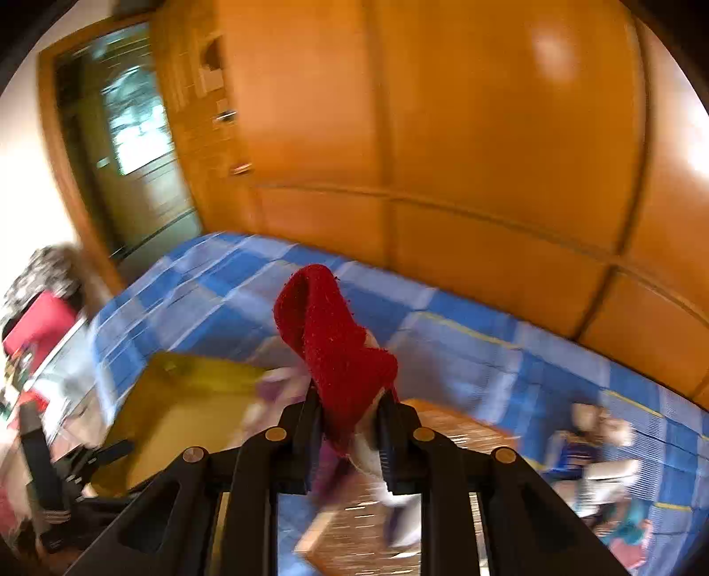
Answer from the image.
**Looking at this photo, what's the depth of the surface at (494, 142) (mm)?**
The surface at (494, 142) sits about 268 mm away.

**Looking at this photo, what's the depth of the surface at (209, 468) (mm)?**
The surface at (209, 468) sits about 62 mm away.

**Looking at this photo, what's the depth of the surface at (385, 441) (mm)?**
The surface at (385, 441) sits about 83 mm away.

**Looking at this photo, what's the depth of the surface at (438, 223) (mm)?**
The surface at (438, 223) sits about 404 mm away.

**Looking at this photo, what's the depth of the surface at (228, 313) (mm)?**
The surface at (228, 313) sits about 490 mm away.

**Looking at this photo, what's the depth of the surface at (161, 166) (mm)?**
The surface at (161, 166) sits about 2482 mm away.

